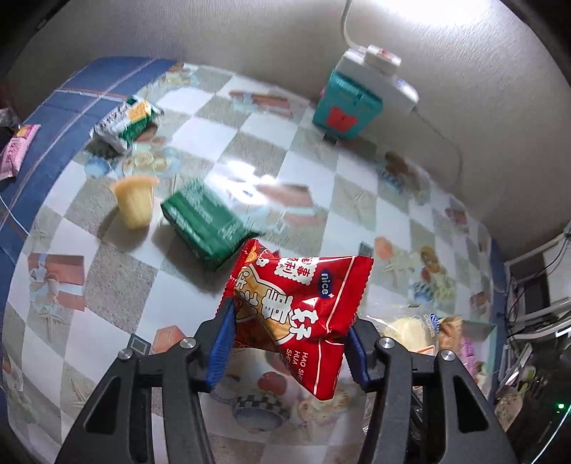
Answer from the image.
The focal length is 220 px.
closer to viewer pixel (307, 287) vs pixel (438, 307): pixel (307, 287)
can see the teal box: YES
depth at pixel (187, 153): 205mm
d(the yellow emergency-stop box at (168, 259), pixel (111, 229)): not visible
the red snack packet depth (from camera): 98mm
